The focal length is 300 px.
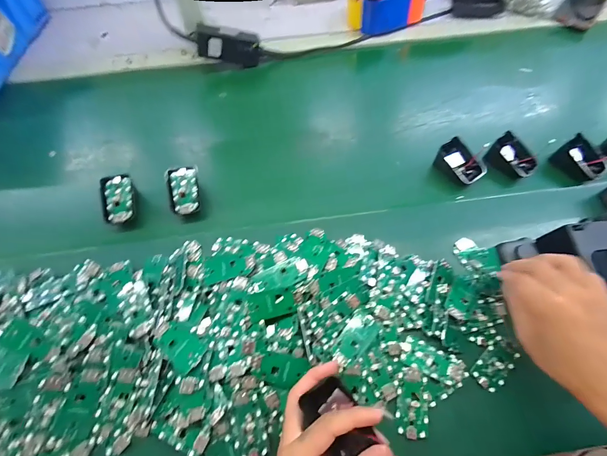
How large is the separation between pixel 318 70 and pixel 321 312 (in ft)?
2.019

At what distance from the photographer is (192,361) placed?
0.308 m

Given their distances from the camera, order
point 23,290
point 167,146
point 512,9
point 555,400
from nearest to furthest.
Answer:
point 555,400 < point 23,290 < point 167,146 < point 512,9

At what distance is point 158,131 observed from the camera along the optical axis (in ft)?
1.955

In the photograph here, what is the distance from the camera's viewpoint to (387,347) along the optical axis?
330 millimetres

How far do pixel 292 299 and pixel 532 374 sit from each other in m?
0.268

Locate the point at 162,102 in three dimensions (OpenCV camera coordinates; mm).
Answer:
(-276, -245, 585)

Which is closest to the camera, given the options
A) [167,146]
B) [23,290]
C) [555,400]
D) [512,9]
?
[555,400]

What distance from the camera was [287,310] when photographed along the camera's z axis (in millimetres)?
337

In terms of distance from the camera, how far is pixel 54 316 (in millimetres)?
333

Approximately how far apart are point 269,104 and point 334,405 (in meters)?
0.658

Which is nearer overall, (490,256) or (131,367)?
(131,367)

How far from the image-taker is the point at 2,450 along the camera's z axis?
300 millimetres

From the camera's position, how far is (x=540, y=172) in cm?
46.0

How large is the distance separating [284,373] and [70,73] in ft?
2.856

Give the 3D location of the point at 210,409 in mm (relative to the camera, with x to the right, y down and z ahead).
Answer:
(-93, 181, 298)

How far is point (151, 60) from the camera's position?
2.029 ft

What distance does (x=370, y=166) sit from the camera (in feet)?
2.550

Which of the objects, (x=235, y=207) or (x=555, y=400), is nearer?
(x=555, y=400)

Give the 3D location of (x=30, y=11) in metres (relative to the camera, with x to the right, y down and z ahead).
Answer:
(-0.620, -0.489, 0.677)

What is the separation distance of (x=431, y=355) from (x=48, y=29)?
41.53 inches

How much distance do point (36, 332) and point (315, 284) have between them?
30.9cm

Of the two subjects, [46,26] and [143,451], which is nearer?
[143,451]
